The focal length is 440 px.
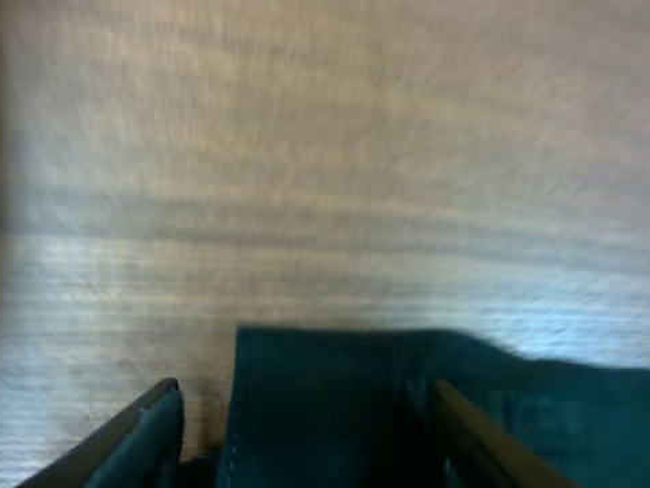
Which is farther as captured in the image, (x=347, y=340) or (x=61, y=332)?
(x=347, y=340)

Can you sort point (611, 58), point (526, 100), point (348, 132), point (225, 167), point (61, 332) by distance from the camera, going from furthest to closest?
1. point (611, 58)
2. point (526, 100)
3. point (348, 132)
4. point (225, 167)
5. point (61, 332)

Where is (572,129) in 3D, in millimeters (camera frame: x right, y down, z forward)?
(110, -51, 199)

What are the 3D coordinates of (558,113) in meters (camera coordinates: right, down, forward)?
(0.104, -0.058, 0.199)

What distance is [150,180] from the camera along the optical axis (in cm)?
12.4

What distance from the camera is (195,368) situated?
11.7 cm

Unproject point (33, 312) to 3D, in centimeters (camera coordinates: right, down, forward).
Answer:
(-7.3, 1.7, 10.5)

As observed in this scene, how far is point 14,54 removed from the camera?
117 mm

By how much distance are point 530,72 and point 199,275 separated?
0.17m

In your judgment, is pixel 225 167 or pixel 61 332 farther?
pixel 225 167

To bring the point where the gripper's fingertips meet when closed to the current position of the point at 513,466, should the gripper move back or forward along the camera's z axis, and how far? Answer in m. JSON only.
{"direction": "back", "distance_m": 0.035}

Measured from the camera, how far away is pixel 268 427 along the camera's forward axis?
0.12 metres

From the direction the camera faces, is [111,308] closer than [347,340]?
Yes

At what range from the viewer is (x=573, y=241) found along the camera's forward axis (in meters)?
0.18

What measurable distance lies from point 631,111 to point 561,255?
0.10 m

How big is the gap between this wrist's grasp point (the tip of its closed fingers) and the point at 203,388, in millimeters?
35

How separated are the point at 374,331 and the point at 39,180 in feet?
0.34

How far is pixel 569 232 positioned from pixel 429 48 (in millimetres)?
94

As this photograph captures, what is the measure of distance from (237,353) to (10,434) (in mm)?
56

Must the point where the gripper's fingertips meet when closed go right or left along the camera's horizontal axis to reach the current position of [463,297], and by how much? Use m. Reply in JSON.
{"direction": "right", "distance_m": 0.053}

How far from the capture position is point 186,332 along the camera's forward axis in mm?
118

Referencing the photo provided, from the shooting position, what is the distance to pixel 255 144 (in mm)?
139

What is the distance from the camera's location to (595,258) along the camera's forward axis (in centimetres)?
18.6

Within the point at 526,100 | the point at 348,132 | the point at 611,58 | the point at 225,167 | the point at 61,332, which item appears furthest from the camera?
the point at 611,58

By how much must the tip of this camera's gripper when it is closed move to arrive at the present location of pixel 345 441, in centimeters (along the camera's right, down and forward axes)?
(1.1, 2.3, 3.2)

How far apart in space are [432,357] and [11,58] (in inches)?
6.03

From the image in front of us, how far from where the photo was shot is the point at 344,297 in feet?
0.45
